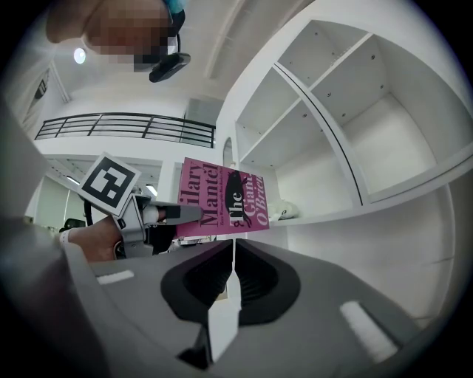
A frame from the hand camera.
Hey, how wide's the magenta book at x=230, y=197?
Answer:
155 millimeters.
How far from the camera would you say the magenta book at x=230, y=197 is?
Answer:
258 millimeters.
